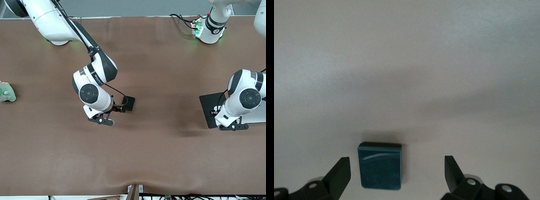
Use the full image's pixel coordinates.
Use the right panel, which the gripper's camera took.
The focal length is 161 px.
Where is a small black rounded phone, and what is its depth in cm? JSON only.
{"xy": [380, 171], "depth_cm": 26.4}
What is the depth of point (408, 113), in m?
0.250
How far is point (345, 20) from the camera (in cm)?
22.1
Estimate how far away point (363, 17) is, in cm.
21.8
